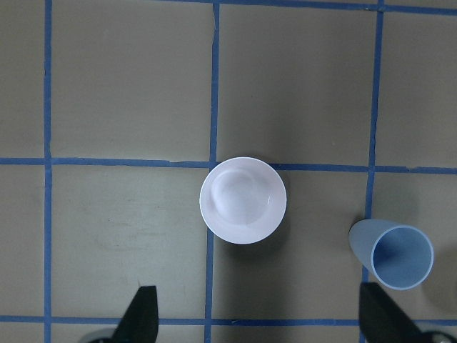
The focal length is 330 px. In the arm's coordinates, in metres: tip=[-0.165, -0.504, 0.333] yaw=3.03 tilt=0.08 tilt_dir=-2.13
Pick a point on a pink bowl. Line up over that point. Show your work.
Pink bowl: pixel (243, 200)
Going straight down, the gripper lands at: (231, 202)
Gap right in the image: about 0.019 m
Gap up in the image: about 0.004 m
Image right, in the arm's axes = (cos(yaw), sin(yaw)) = (cos(3.03), sin(3.03)) = (-0.994, 0.111)
Image up, in the arm's axes = (-sin(yaw), cos(yaw)) = (-0.111, -0.994)
Move = gap right * image right + gap up * image up = 0.019 * (-0.994, 0.111) + 0.004 * (-0.111, -0.994) = (-0.019, -0.002) m
Target = tip + move = (-0.165, -0.504) + (-0.019, -0.002) = (-0.184, -0.506) m
Length of the move = sqrt((-0.019)^2 + (-0.002)^2) = 0.019 m
Lined up before moving (within 0.02 m)? 0.019 < 0.02, so yes
